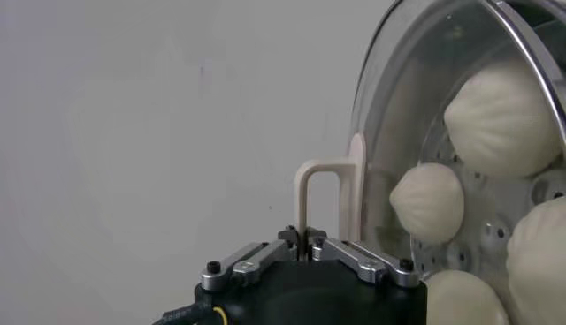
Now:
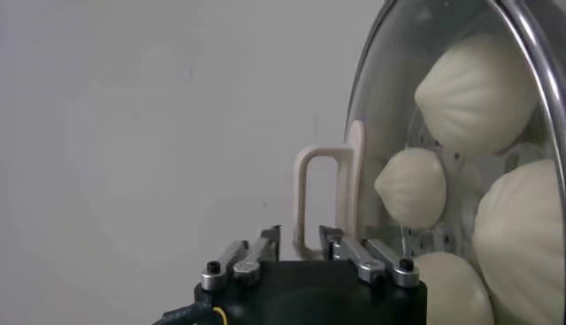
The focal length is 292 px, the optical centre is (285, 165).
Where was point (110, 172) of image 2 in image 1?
[113, 167]
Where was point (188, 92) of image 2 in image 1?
[198, 90]
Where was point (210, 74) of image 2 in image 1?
[221, 73]
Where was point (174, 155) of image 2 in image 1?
[180, 153]
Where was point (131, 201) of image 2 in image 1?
[133, 197]
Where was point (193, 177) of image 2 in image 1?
[197, 176]
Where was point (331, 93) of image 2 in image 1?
[341, 99]
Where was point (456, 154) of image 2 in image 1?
[477, 173]
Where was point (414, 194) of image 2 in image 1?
[431, 210]
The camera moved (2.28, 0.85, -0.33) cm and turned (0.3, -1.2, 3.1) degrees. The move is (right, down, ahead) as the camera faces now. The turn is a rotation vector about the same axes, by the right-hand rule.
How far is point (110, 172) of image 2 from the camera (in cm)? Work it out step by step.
Same point in image 1: (113, 167)
Lens distortion: small
Corrected for the turn = (113, 167) rotated by (-0.3, 1.2, -3.1) degrees = (122, 178)
Parallax in x = 122 - 110 = 12 px
Pixels from centre = 122 - 285 = -163 px
Depth = (focal length · move right - pixels from centre · move ahead) / parallax = (292 · 2.28 - (-163) · (-0.33)) / 12 = (665.76 - 53.79) / 12 = 611.97 / 12 = 51.0 cm
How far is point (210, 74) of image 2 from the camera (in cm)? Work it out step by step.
Same point in image 1: (221, 73)
Lens distortion: small
Corrected for the turn = (221, 73) rotated by (-0.3, 1.2, -3.1) degrees = (223, 78)
Parallax in x = 223 - 210 = 13 px
Pixels from centre = 223 - 285 = -62 px
Depth = (focal length · move right - pixels from centre · move ahead) / parallax = (292 · 2.28 - (-62) · (-0.33)) / 13 = (665.76 - 20.46) / 13 = 645.3 / 13 = 49.6 cm
